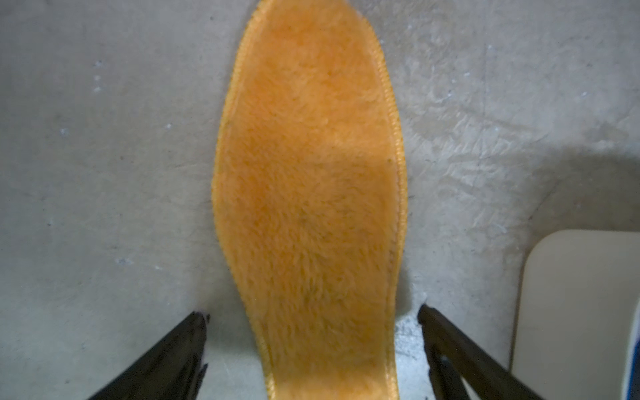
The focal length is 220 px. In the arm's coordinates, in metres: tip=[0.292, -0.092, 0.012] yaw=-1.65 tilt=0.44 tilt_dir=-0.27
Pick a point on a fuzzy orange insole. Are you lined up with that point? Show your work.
Fuzzy orange insole: pixel (310, 185)
Where the gripper would land: (316, 315)
Error right in the image ≈ -0.003 m
Error up in the image ≈ 0.054 m
Image right, in the arm's axes = (cos(yaw), sin(yaw)) = (cos(-1.65), sin(-1.65)) = (-0.079, -0.997)
Image up, in the arm's axes = (-sin(yaw), cos(yaw)) = (0.997, -0.079)
Move = error right · image right + error up · image up = -0.003 · (-0.079, -0.997) + 0.054 · (0.997, -0.079) = (0.054, -0.001) m
Target = tip + move = (0.292, -0.092) + (0.054, -0.001) = (0.346, -0.093) m
Distance to move = √(0.054² + (-0.001)²) = 0.054 m
Lined up (within 0.02 m)? 0.054 ≥ 0.02, so no
